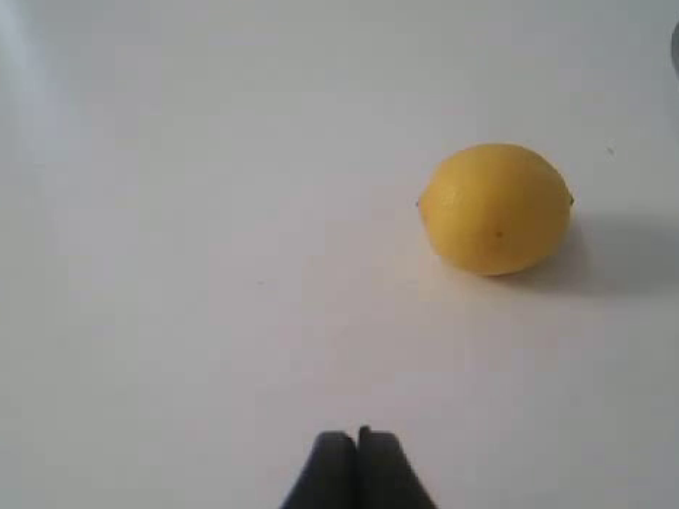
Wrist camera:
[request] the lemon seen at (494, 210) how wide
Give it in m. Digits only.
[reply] 0.060
